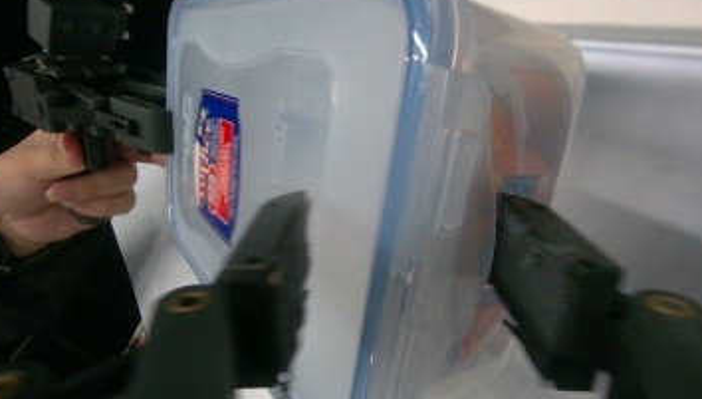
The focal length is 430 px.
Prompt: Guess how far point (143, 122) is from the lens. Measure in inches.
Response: About 8.8 inches.

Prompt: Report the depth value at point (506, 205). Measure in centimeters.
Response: About 9.1 centimeters.

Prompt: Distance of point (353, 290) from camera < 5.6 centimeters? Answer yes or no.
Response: No.

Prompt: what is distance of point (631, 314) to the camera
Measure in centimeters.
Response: About 6.5 centimeters.

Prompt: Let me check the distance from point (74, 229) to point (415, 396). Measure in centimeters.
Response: About 32.8 centimeters.

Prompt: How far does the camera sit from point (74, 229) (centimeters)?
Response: About 32.9 centimeters.

